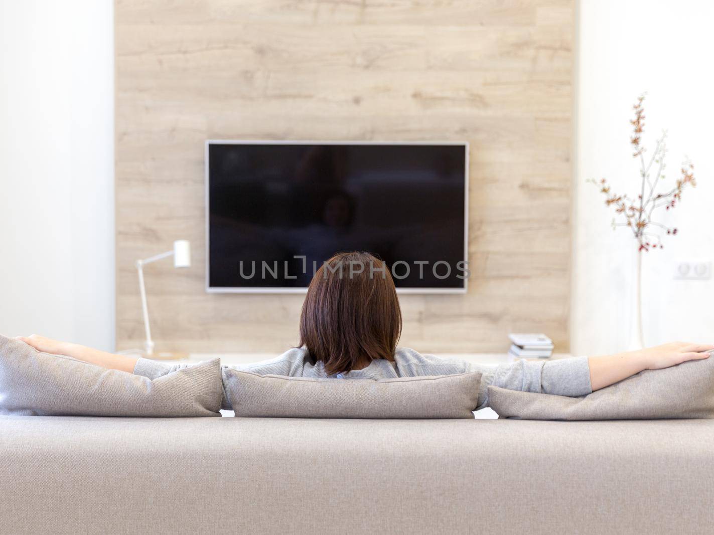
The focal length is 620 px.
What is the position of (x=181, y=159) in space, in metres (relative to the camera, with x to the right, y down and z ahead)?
(-1.02, -0.63, 3.59)

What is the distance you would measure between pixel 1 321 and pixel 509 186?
122 inches

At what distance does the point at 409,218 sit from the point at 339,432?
2.56m

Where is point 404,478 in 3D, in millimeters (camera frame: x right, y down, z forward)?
(83, 372, 1086)

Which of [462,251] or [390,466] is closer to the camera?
[390,466]

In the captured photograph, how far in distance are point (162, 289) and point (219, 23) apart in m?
1.58

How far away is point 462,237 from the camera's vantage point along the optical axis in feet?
11.7

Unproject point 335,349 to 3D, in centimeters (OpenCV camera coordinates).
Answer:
(-5, 18, 133)

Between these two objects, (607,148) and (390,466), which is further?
(607,148)

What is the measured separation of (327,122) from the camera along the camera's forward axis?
3579mm

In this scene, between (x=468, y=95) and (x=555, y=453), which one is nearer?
(x=555, y=453)

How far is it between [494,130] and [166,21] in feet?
6.53

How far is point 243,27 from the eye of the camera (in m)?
3.55

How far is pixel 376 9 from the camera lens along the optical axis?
11.6ft

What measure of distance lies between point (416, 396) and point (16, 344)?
2.55ft

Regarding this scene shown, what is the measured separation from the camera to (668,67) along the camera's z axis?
11.6 feet

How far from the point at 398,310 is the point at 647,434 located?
54 centimetres

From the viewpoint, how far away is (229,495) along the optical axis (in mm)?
1093

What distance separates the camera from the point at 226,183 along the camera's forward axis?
11.7 ft

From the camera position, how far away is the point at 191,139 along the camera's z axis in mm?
3582

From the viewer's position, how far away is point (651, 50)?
3.54m
